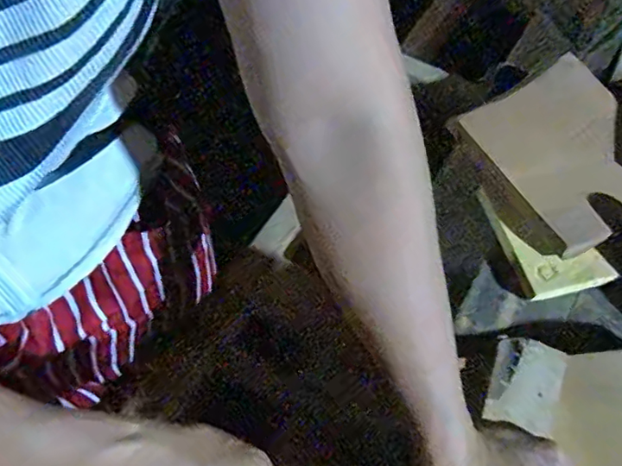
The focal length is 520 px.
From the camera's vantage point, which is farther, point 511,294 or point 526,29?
point 526,29

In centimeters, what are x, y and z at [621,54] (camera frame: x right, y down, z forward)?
(35.7, -20.4, 56.6)

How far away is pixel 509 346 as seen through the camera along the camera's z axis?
39.4 cm

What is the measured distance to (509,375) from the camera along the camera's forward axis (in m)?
0.38

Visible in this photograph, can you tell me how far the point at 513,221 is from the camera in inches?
18.94

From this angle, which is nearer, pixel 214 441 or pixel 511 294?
pixel 214 441

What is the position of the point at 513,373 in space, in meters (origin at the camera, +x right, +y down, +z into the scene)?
(0.152, 0.105, 0.378)

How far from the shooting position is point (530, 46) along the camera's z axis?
613 mm

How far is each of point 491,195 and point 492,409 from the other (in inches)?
8.49

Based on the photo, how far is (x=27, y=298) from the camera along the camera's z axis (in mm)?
353

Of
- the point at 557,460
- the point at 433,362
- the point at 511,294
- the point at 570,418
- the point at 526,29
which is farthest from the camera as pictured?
the point at 526,29

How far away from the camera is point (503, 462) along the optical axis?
1.031ft

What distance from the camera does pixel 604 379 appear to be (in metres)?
0.40

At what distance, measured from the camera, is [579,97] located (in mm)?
549

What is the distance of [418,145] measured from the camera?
0.24m

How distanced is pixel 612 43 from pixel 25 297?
0.64 meters

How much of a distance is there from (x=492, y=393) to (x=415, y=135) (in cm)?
22.6

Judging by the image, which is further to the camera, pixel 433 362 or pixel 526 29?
pixel 526 29

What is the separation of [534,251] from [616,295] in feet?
0.29

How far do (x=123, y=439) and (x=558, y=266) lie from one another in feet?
1.24

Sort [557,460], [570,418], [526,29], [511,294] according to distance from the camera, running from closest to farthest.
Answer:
[557,460], [570,418], [511,294], [526,29]

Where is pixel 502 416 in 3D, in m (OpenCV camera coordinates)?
(0.137, 0.131, 0.361)

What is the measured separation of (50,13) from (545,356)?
36.8 centimetres
